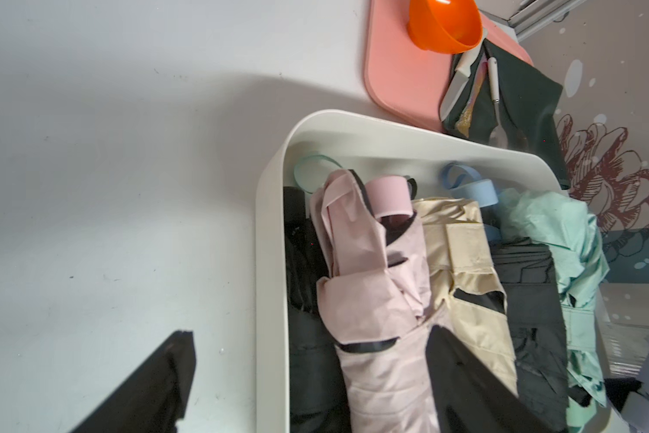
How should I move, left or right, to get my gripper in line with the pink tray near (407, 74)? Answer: With respect to the fingers, the pink tray near (407, 74) is located on the right.
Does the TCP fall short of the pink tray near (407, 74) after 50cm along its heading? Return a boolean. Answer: False
